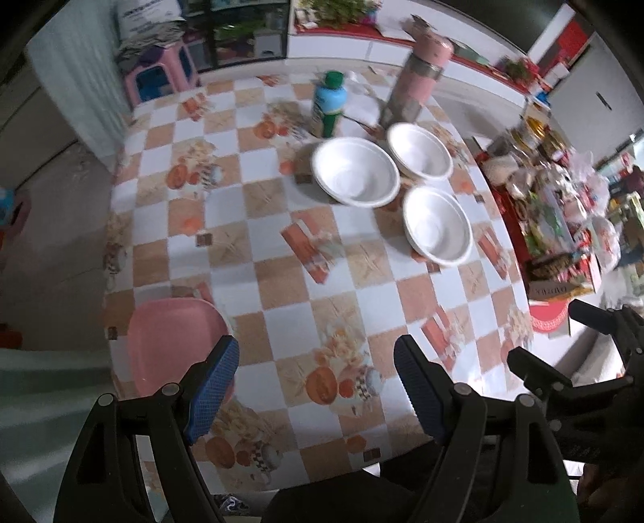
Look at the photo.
is the camera less than 240 cm away from the surface at 436,90
Return a boolean. Answer: true
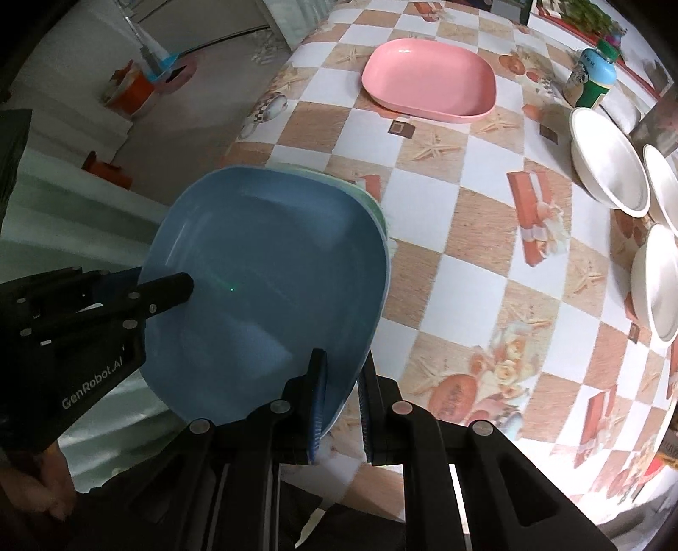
is the camera less than 30 cm away from the surface at 509,240
Return a boolean. Answer: true
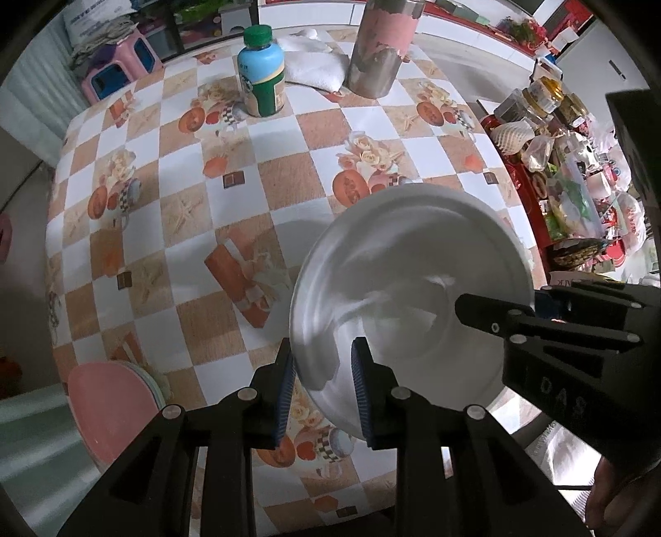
is the camera less than 13 cm away from the surface at 148,291
Return a boolean. Answer: false
